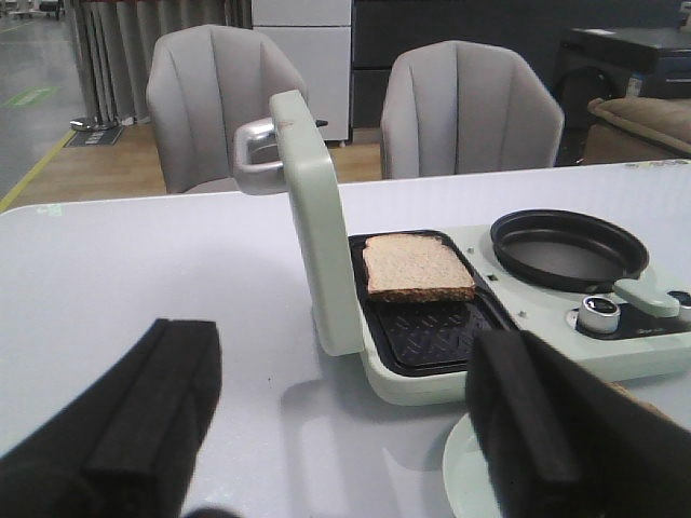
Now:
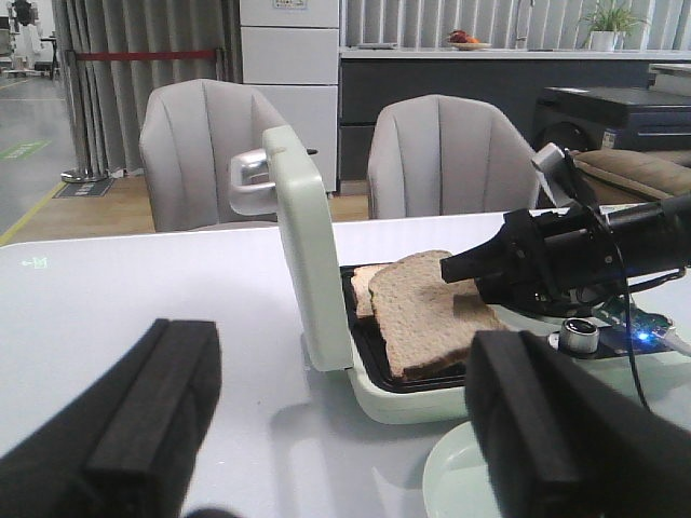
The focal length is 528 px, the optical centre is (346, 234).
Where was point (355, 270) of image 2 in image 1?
[367, 240]
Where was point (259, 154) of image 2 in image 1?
[267, 125]
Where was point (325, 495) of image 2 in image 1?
[336, 478]
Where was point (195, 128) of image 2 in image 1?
[203, 78]
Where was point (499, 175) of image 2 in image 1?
[518, 128]
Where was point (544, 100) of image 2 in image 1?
[568, 43]
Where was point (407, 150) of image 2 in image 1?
[422, 102]
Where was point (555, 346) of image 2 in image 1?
[573, 326]
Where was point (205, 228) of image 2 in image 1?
[215, 184]
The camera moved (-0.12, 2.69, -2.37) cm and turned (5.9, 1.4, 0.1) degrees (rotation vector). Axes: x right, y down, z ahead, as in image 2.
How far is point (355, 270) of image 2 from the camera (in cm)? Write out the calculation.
Same point in image 1: (367, 240)
Lens distortion: small
With the camera's turn undone = (367, 240) rotated by (-5.9, -1.4, -0.1) degrees = (354, 295)
Shift in y = 295 − 270 = 25 px
Pixels from centre = 295 − 234 = 61 px
Depth = (focal length × move down − pixels from centre × move ahead) ÷ shift = (528 × 2.69 − 61 × (-2.37)) ÷ 25 = (1420.32 − (-144.57)) ÷ 25 = 1564.89 ÷ 25 = 62.6 cm
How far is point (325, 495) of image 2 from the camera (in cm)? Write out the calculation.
Same point in image 1: (336, 478)
Lens distortion: small
With the camera's turn undone = (336, 478) rotated by (-5.9, -1.4, -0.1) degrees = (323, 548)
Shift in y = 548 − 495 = 53 px
Pixels from centre = 548 − 234 = 314 px
Depth = (focal length × move down − pixels from centre × move ahead) ÷ shift = (528 × 2.69 − 314 × (-2.37)) ÷ 53 = (1420.32 − (-744.18)) ÷ 53 = 2164.5 ÷ 53 = 40.8 cm
